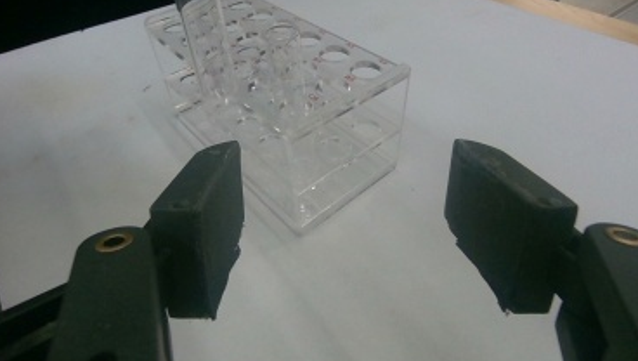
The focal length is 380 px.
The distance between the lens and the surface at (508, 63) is 0.325 m.
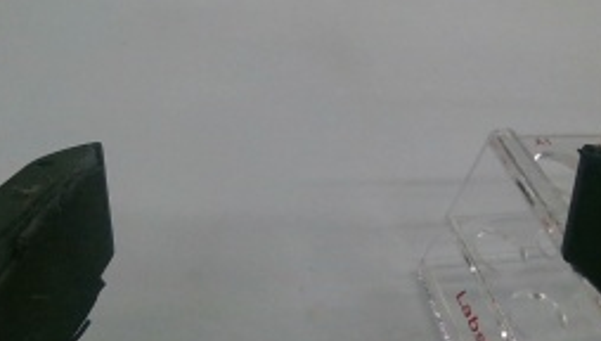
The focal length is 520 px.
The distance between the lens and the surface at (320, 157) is 0.238 m.
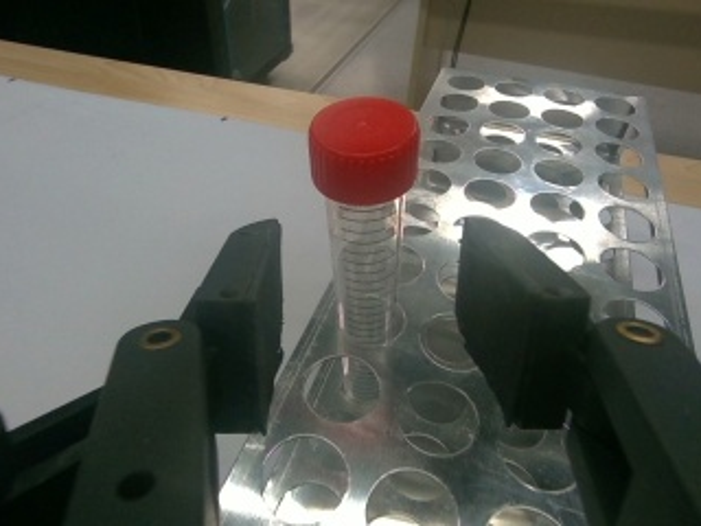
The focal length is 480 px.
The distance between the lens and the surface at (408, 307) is 0.137 m.
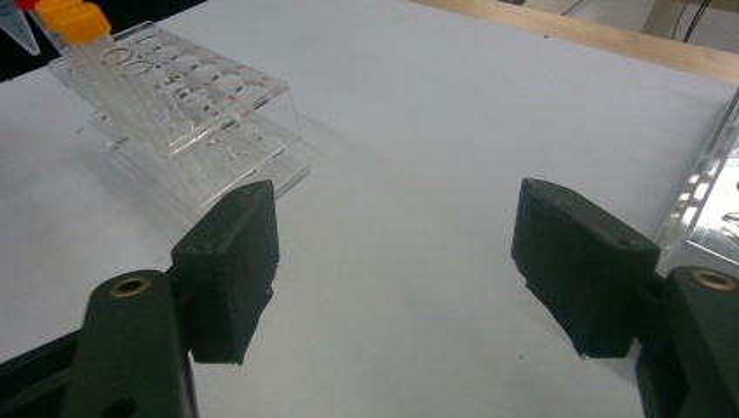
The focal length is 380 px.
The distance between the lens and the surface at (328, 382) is 0.177 m.
